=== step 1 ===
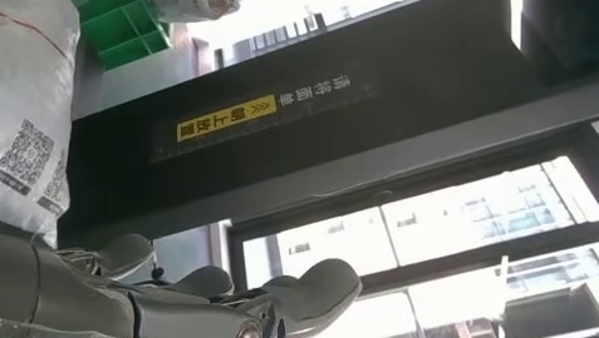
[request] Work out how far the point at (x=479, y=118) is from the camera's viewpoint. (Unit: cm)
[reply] 40.1 centimeters
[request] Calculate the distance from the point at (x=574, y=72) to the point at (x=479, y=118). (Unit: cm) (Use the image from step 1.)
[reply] 7.0 centimeters
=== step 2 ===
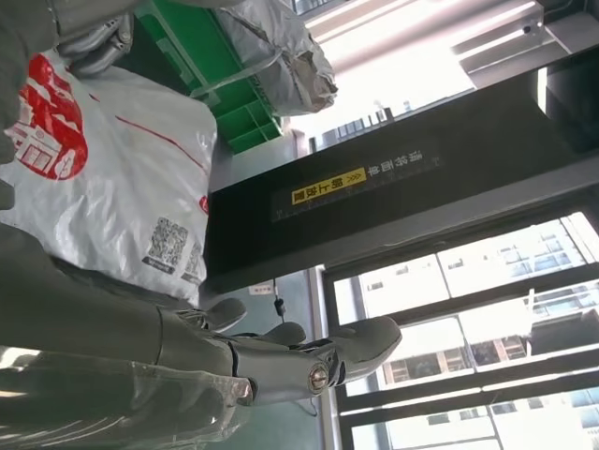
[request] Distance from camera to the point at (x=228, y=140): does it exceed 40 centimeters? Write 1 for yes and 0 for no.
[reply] 1
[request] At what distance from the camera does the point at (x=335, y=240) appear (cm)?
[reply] 42.9 centimeters
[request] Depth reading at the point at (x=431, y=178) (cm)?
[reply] 41.8 centimeters
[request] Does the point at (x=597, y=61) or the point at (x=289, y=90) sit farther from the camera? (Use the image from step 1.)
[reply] The point at (x=289, y=90)
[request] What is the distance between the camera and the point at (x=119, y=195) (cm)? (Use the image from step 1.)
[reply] 44.6 centimeters
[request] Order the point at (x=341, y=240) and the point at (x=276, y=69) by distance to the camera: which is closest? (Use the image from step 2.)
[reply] The point at (x=341, y=240)
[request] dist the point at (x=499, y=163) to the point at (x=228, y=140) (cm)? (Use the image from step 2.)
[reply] 43.1 centimeters
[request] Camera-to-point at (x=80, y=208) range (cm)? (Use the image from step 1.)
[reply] 45.1 centimeters
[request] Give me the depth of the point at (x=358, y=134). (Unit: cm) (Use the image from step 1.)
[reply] 41.9 centimeters
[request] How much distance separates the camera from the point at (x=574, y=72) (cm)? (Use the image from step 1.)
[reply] 40.2 centimeters
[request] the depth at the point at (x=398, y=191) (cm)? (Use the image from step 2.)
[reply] 42.5 centimeters
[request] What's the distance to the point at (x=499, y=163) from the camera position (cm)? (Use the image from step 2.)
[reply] 39.4 centimeters
